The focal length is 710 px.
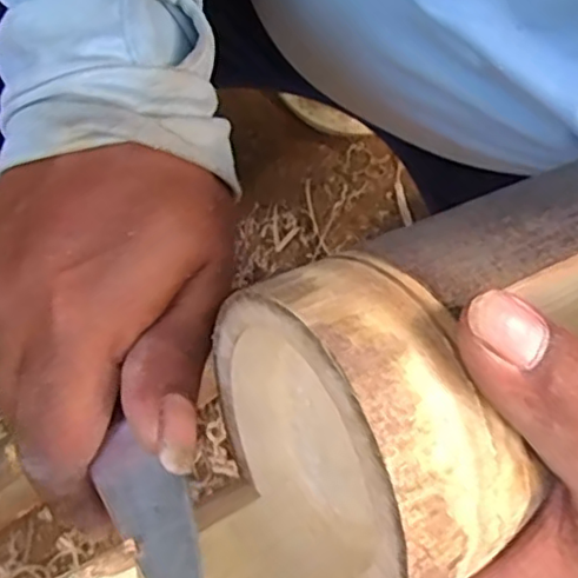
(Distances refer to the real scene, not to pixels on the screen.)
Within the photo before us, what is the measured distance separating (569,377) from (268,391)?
0.278ft

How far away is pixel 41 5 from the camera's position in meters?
0.228

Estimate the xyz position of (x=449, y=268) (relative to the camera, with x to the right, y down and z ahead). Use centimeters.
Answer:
(3.9, -0.6, 17.9)

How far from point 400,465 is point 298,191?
2.148ft

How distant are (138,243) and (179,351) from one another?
0.033 metres

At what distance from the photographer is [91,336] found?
7.96 inches

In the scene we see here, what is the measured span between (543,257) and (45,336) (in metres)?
0.135

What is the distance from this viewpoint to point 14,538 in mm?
758

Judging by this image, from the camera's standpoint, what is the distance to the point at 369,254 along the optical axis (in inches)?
7.25

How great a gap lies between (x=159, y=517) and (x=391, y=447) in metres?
0.076

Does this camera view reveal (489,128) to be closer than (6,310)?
No

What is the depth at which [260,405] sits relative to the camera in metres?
0.213

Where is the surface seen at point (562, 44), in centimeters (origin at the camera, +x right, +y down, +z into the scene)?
(9.5, -8.5, 24.2)

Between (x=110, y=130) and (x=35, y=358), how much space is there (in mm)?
71

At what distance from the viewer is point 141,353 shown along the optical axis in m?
0.205

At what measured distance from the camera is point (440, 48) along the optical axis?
0.277 metres

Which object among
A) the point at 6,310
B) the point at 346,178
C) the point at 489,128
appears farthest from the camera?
the point at 346,178

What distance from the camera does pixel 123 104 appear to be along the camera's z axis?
0.219m

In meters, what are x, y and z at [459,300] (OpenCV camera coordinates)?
(0.039, 0.001, 0.172)

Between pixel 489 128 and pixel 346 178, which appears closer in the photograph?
pixel 489 128

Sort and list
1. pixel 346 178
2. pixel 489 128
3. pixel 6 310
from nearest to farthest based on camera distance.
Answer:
pixel 6 310 → pixel 489 128 → pixel 346 178

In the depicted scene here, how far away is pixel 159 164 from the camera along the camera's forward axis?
0.219 m
